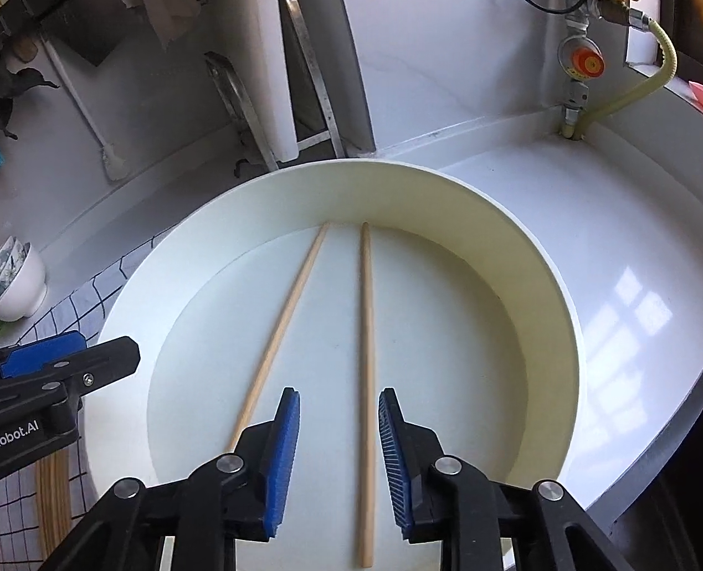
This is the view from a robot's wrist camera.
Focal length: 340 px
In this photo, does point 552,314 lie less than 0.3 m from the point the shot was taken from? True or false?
true

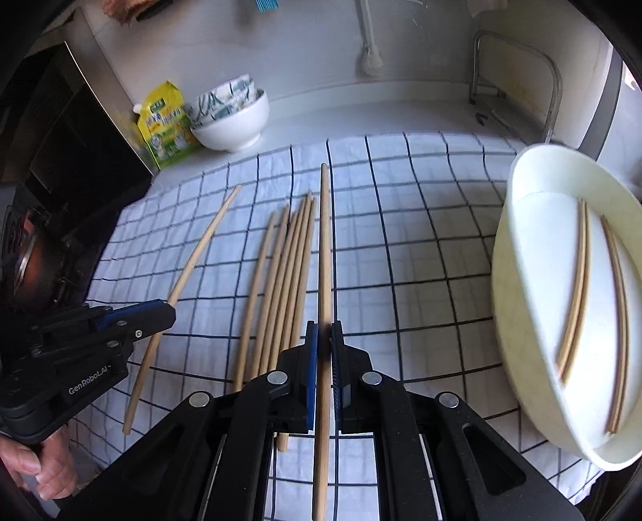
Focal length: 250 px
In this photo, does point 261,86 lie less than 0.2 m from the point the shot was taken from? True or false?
false

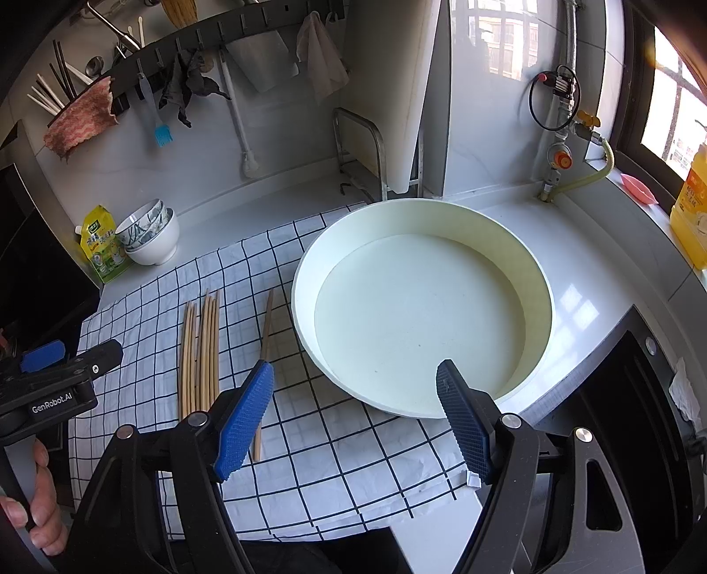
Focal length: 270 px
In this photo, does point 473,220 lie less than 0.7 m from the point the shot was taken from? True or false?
true

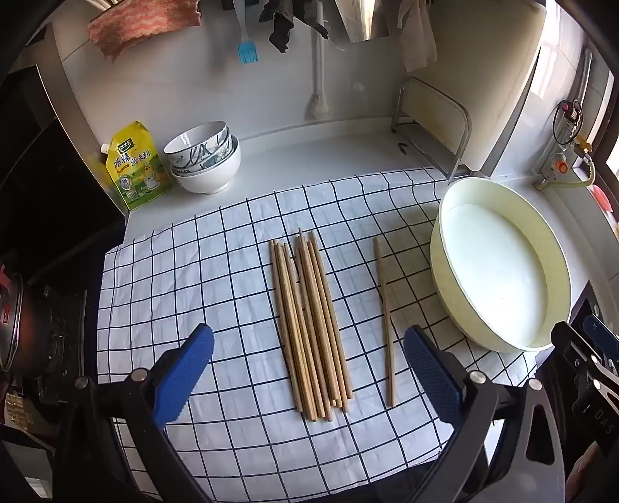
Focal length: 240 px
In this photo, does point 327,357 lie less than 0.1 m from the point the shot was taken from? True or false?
false

